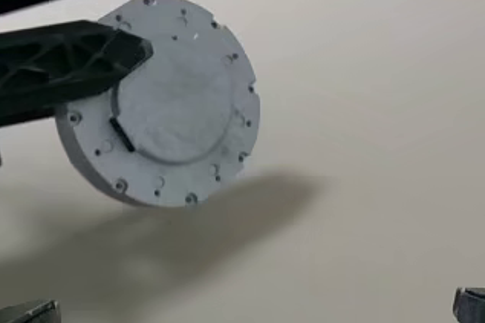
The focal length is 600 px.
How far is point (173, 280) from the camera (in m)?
0.27
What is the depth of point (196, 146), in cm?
26.0
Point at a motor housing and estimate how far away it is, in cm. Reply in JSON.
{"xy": [166, 98], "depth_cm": 25.2}
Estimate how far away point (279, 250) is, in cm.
28.1
